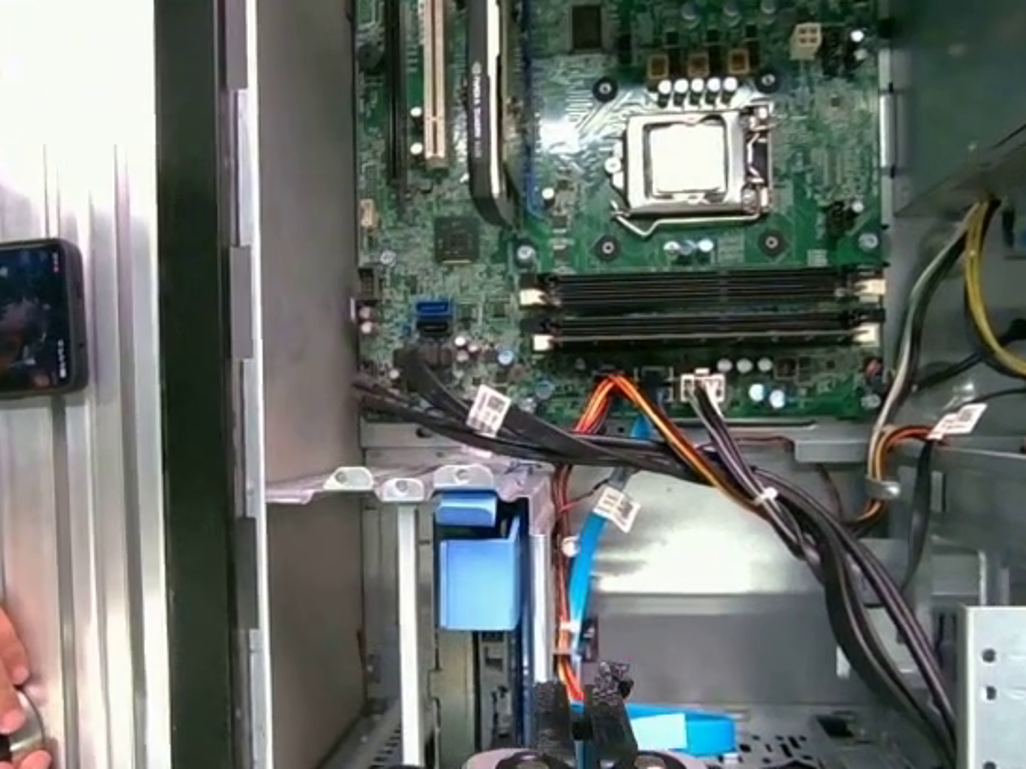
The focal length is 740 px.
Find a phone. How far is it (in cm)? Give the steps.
Position in the image: (10, 338)
Opposite edges: (2, 244), (11, 396)
Size in pixels = sqrt((11 - 2)^2 + (396 - 244)^2) = 152 px
True size: about 7.9 cm
Depth = focal length * true size / size in pixels = 740 * 7.9 / 152 = 38.5 cm
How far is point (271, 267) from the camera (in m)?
0.256
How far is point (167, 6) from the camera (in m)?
0.201
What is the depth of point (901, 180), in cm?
33.3
